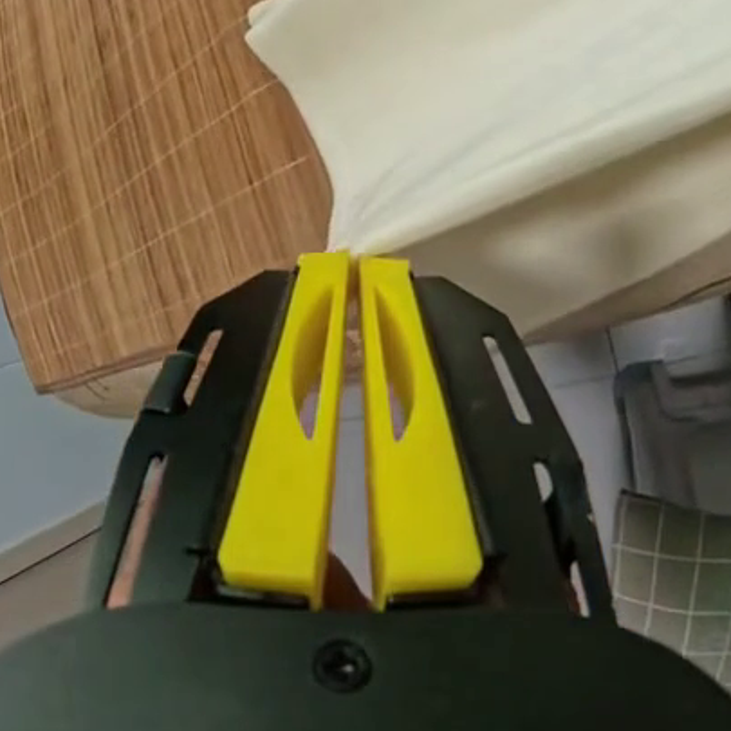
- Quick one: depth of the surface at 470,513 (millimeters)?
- 75 mm
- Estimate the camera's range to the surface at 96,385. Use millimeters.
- 576 mm
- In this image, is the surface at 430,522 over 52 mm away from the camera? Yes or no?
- yes
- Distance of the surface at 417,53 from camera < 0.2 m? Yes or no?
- no
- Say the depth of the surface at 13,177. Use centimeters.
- 51.5 cm
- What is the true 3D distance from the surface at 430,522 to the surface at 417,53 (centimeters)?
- 29.7 cm
